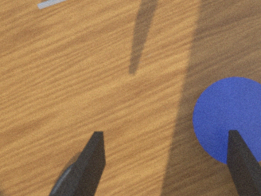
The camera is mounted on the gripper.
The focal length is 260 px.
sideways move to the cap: right by 5 cm
